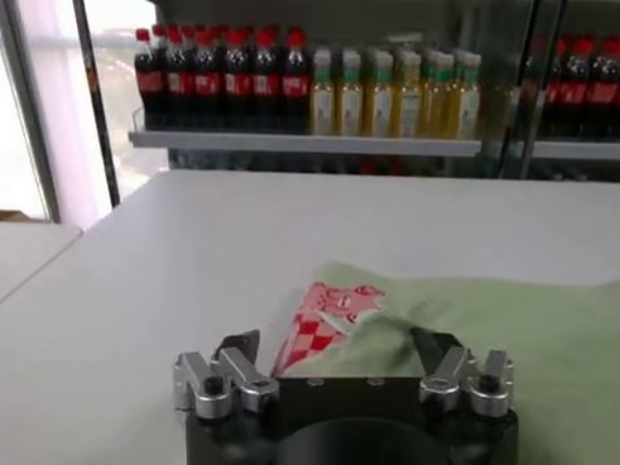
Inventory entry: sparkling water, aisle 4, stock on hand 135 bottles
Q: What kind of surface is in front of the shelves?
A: It is a plain, smooth white tabletop or counter.
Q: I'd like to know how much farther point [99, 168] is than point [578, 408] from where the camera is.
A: about 159.5 cm
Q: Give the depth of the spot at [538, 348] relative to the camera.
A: about 25.8 cm
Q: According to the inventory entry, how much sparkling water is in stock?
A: There are 135 bottles of sparkling water in stock.
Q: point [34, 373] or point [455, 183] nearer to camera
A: point [34, 373]
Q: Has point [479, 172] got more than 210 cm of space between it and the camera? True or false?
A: false
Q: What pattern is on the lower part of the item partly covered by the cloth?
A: It has a red and white checkered pattern.
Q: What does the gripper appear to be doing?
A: It seems to be handling a piece of fabric that partly covers another item.
